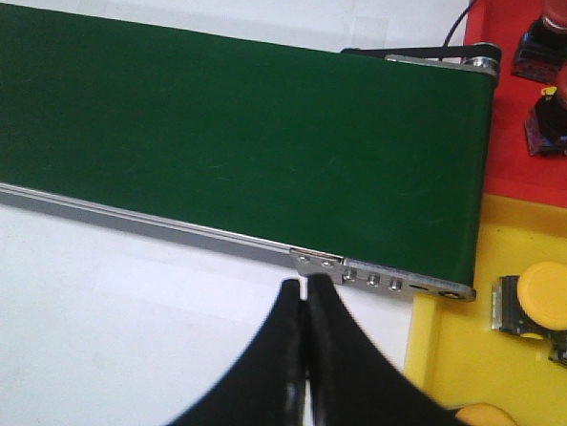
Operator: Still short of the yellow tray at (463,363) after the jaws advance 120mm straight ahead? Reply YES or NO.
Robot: YES.
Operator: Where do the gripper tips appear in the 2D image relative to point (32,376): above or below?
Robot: Above.
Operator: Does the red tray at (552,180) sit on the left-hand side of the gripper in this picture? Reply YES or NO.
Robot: NO.
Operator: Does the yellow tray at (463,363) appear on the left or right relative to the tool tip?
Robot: right
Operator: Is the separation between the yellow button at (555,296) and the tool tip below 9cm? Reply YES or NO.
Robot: NO.
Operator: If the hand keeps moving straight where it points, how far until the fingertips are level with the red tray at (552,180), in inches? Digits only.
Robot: 9.5
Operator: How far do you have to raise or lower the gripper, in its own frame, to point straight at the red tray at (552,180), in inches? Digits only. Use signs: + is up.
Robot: -2.0
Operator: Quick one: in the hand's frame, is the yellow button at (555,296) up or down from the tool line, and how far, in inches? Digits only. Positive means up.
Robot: -3.0
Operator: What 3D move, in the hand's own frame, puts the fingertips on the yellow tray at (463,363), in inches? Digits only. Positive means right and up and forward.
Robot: [4.2, -6.0, 6.1]
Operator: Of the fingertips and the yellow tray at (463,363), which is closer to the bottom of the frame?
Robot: The yellow tray at (463,363).
